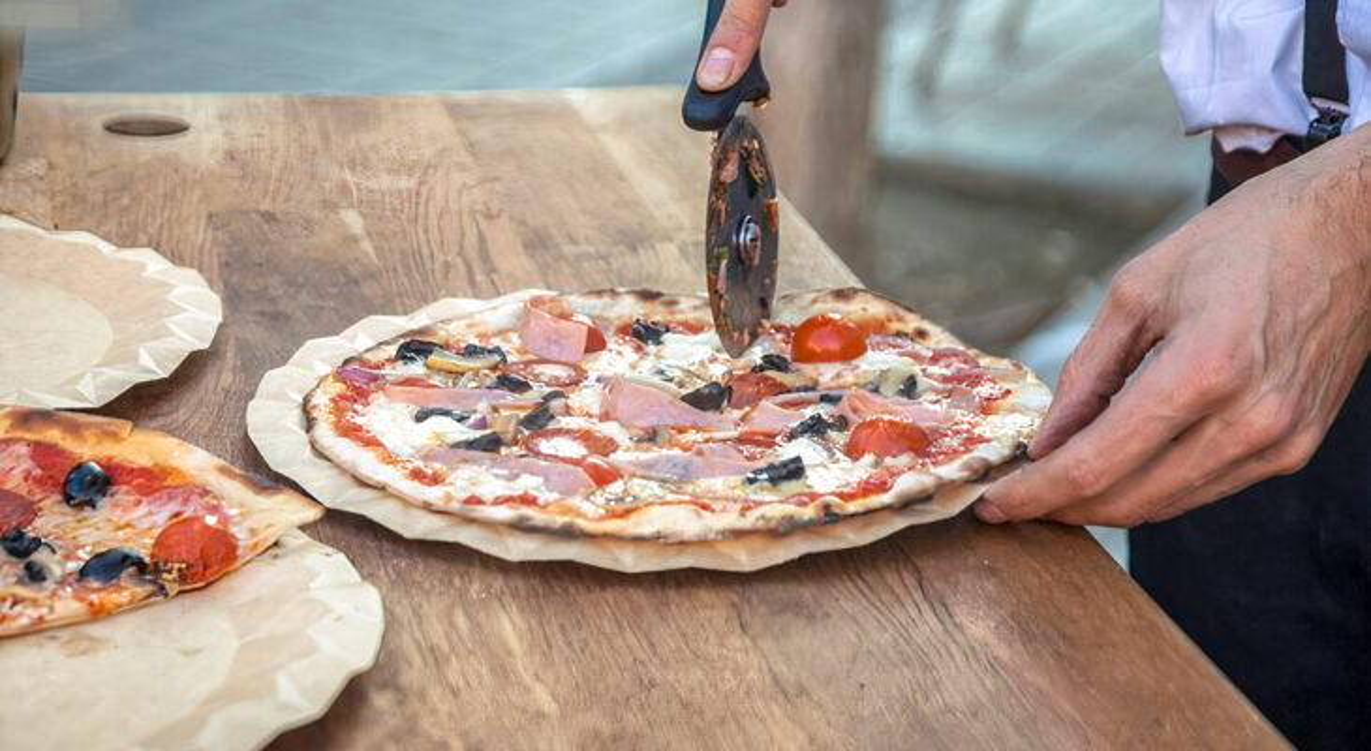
**camera to the ham slice at pixel (519, 466) distance pls**
roughly 86.5 cm

**Tell me: the parchment paper at pixel (513, 543) or the pizza at pixel (671, 413), which is nearer the camera?**
the parchment paper

**the camera and the pepperoni slice at pixel (569, 444) less than 200 cm apart?**
yes

**How far are the pepperoni slice at pixel (569, 444) and the ham slice at pixel (519, 466) from each other?**
roughly 3.3 cm

**Range to the point at (342, 282)?**
roughly 108.2 cm

**I'm trying to tell which is farther from the camera, the point at (85, 293) or the point at (55, 597).**
the point at (85, 293)

**please estimate depth for the cherry tomato half at pixel (885, 438)**
roughly 89.4 cm

